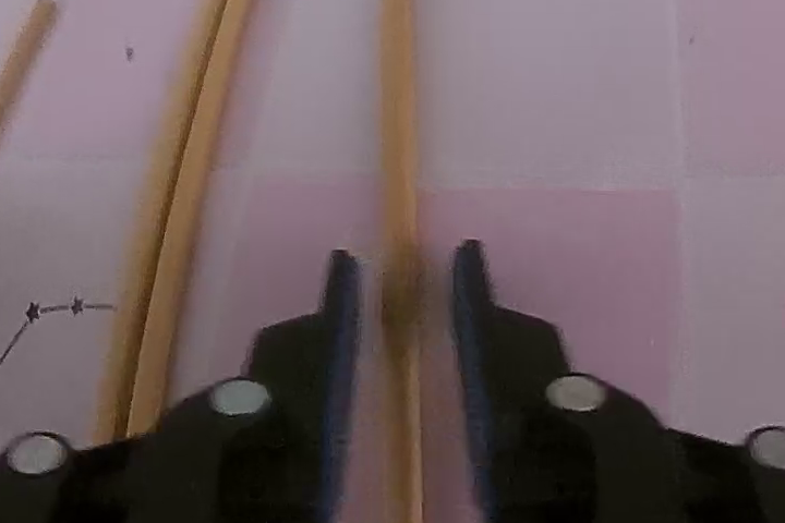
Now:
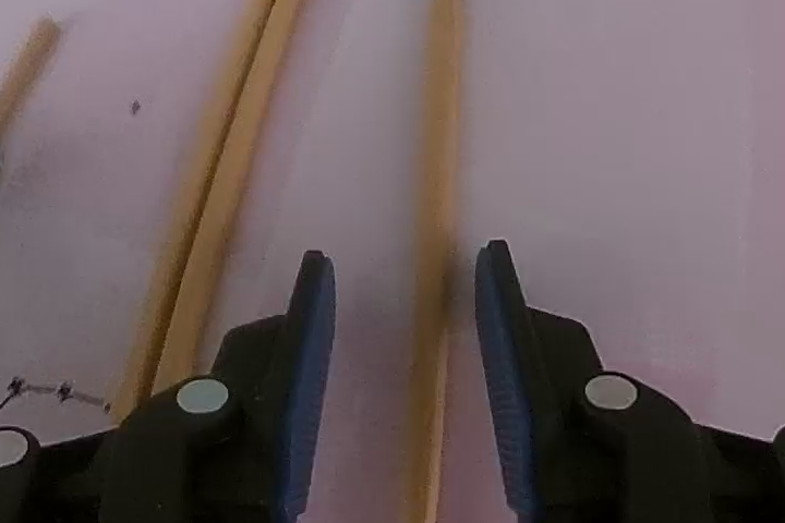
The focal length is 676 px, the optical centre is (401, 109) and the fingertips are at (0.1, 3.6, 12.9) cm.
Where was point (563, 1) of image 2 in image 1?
out of view
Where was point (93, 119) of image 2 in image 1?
[90, 72]
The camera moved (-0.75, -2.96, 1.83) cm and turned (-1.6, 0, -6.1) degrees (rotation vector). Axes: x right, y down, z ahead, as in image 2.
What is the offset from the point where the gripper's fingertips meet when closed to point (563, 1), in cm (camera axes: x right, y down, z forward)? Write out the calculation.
Match in image 1: out of view, so can't triangulate
Estimated depth ≈ 15.4 cm
Right of the camera = (x − centre x) × depth ÷ focal length = (563 − 401) × 15.4 ÷ 676 = 3.7 cm
Down from the camera = (y − centre y) × depth ÷ focal length = (1 − 109) × 15.4 ÷ 676 = -2.5 cm
Offset = (right, down, depth) − fingertips = (3.7, -2.5, 15.4) − (0.1, 3.6, 12.9) = (3.6, -6.1, 2.5) cm
If I closed now, would that point be between the fingertips? no
